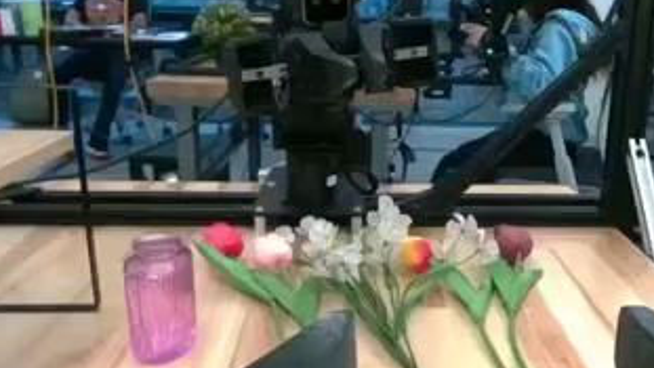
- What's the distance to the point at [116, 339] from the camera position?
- 53.6 centimeters
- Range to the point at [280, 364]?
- 8.4 centimeters
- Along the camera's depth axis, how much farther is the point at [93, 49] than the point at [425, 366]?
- 372.8 centimeters
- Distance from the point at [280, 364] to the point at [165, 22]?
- 448.3 centimeters
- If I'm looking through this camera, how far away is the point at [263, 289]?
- 59.2 centimeters
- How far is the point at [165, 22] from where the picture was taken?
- 435.2 centimeters
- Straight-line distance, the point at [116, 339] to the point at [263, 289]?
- 12.2 centimeters
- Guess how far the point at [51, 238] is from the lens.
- 75.5 centimeters
